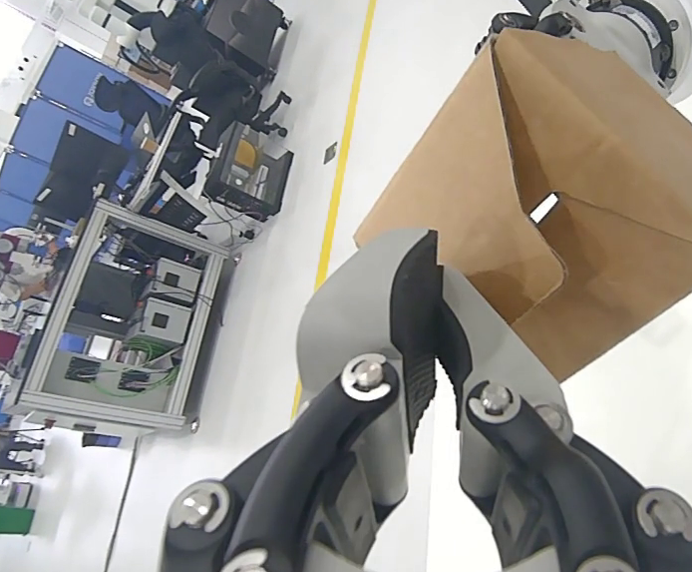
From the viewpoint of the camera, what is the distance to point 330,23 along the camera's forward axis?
11.660ft

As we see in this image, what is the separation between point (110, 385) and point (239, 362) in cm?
75.0

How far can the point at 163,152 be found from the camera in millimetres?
2942

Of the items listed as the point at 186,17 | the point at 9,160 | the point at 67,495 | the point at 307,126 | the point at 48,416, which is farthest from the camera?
the point at 9,160

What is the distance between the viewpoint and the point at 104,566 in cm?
360.2

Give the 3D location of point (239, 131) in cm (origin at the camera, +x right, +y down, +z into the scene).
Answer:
(-66.1, -97.0, 309.7)

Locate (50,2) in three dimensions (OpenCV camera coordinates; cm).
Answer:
(-406.0, -387.9, 687.6)

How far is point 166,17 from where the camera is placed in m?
3.62

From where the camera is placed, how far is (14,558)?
257.30 inches

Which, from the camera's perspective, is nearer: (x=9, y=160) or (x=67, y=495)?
(x=67, y=495)

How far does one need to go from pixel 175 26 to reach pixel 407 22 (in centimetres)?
193.9

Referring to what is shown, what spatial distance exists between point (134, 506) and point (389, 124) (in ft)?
9.98

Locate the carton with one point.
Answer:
(606, 169)

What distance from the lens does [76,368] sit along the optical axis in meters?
2.86

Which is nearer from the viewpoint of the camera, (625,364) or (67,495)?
(625,364)

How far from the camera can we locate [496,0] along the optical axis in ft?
6.38

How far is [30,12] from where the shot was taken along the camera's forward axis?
22.391ft

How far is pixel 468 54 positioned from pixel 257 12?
3.02 metres
